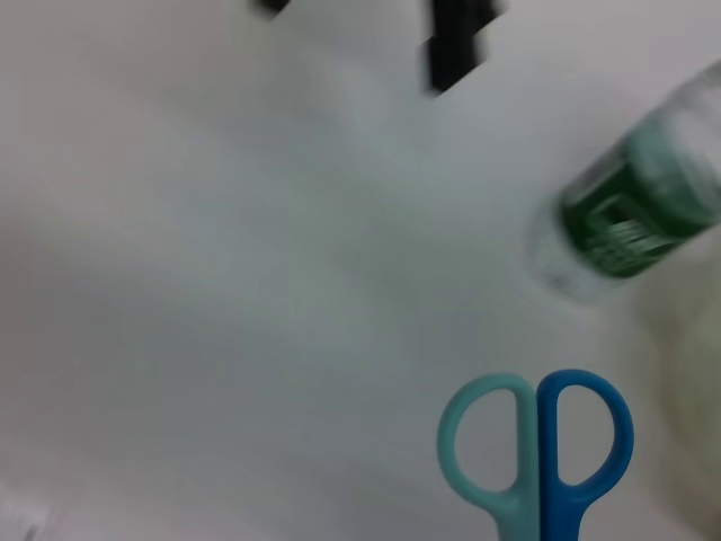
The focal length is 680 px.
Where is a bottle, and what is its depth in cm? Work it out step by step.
Position in the image: (649, 196)
Edges: (612, 148), (691, 237)
Span in pixels = √((691 − 612)² + (237 − 148)²) = 119 px
Physical span ≈ 5.3 cm
Distance = focal length × physical span ÷ span in pixels = 680 × 5.3 ÷ 119 = 30.3 cm
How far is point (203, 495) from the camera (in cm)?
24.8
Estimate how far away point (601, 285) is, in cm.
35.3
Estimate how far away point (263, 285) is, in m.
0.30
